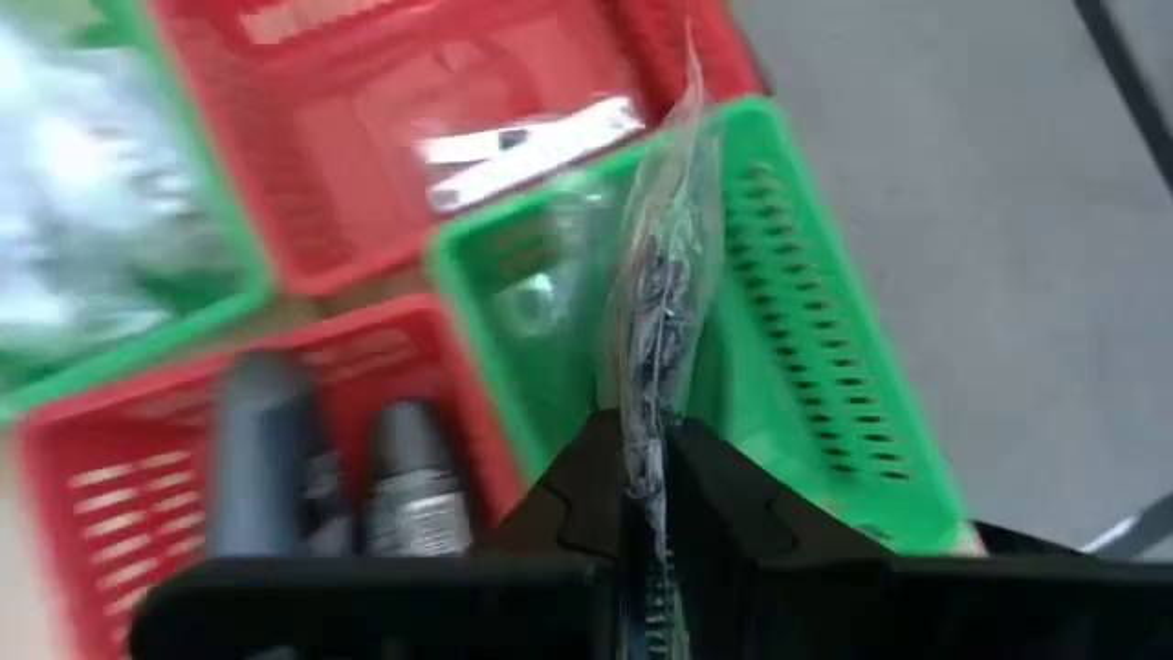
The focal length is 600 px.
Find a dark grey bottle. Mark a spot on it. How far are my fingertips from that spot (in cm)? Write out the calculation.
Where the fingertips would meet: pixel (645, 434), depth ≈ 10.9 cm
Dark grey bottle: pixel (416, 514), depth ≈ 18.5 cm
Forward = object depth - fingertip depth = 18.5 - 10.9 = 7.6 cm
Right of the fingertips ≈ -6.4 cm
Down from the fingertips ≈ 3.8 cm
Total distance = √(forward² + right² + down²) = √(7.6² + (-6.4)² + 3.8²) = 10.6 cm
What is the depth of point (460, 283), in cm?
16.6
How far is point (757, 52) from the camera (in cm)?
119.4
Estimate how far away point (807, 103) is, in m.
1.20
